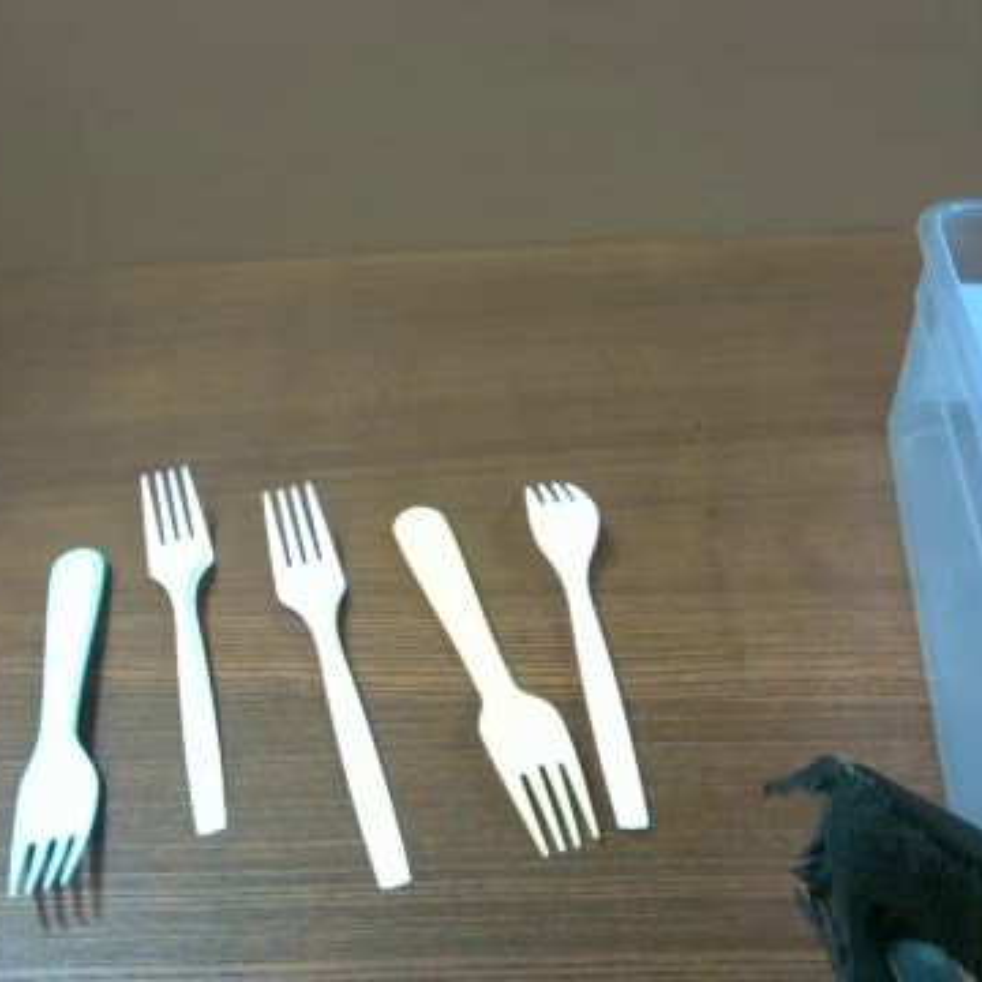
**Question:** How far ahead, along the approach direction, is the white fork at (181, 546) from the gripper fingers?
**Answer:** 10.1 in

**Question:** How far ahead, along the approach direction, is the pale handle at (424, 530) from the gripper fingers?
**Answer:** 10.0 in

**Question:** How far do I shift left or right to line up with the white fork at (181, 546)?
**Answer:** left 3.6 in

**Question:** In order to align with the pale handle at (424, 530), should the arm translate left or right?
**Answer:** right

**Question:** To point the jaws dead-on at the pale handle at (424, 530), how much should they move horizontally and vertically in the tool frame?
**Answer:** right 0.4 in, down 4.1 in

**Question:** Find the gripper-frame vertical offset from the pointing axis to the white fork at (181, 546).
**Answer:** down 4.5 in

